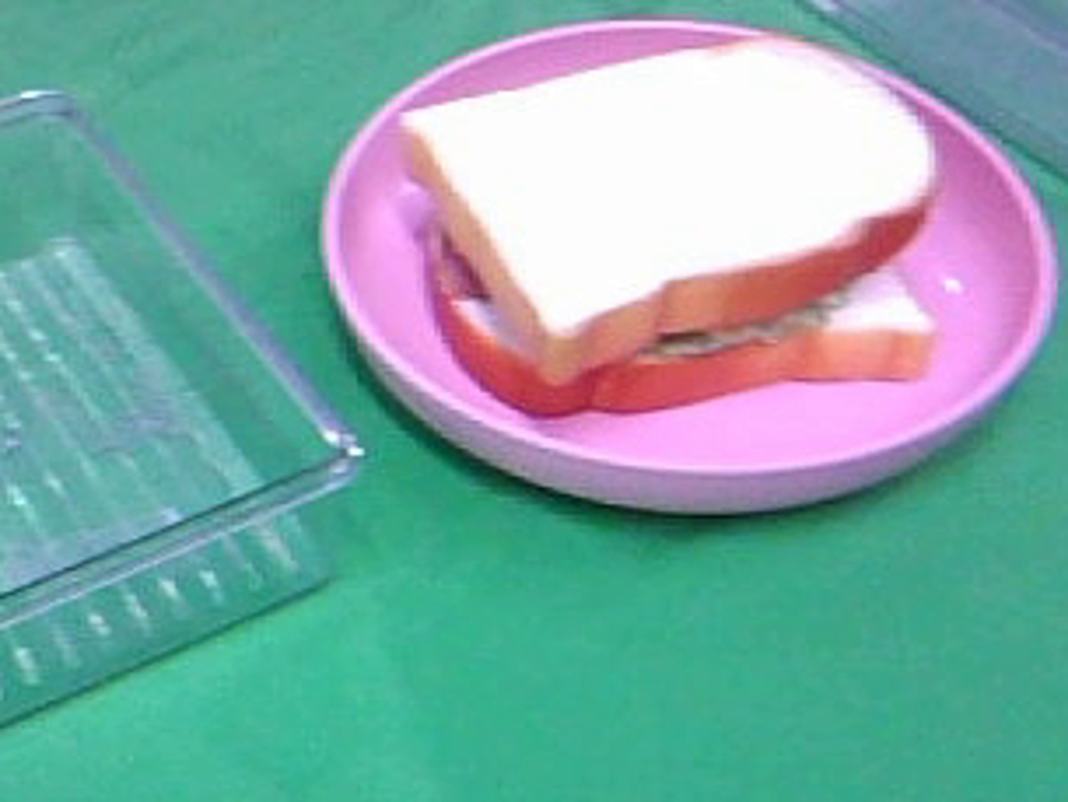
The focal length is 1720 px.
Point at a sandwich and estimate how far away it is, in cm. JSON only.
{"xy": [663, 232], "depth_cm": 47.8}
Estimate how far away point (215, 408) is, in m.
0.507
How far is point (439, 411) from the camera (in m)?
0.481
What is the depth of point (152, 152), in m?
0.599
